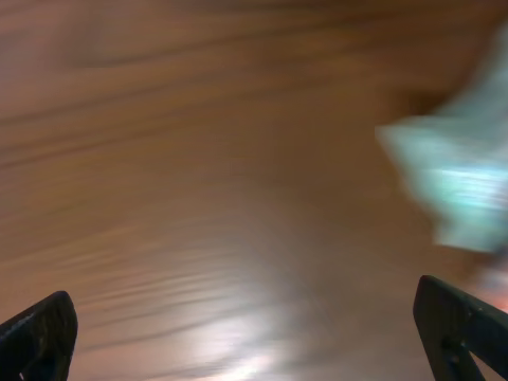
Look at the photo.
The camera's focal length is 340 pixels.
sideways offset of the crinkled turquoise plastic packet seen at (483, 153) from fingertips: Right 13.8 centimeters.
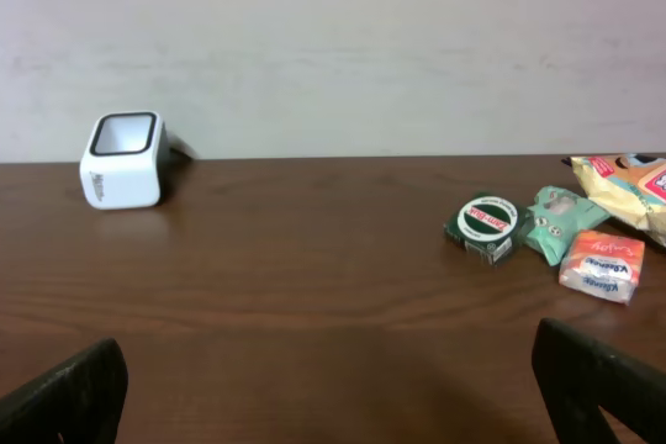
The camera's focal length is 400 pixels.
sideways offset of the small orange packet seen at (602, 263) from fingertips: Right 24.2 centimeters.
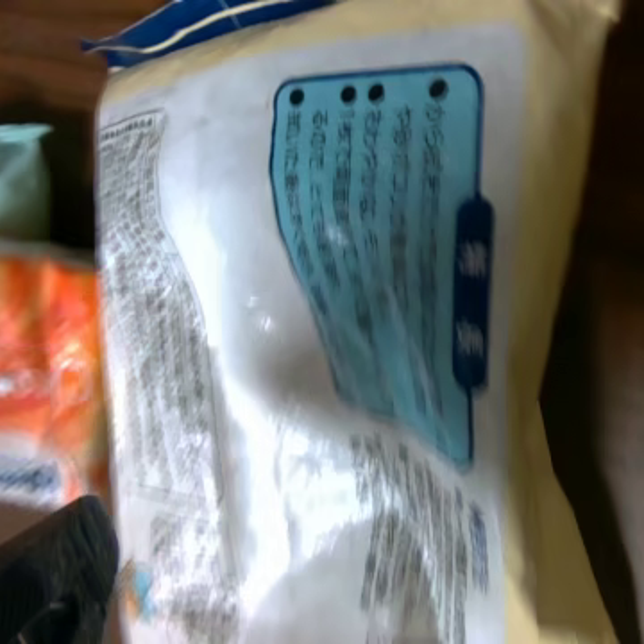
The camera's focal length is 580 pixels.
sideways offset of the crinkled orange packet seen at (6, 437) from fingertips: Left 10.7 centimeters.
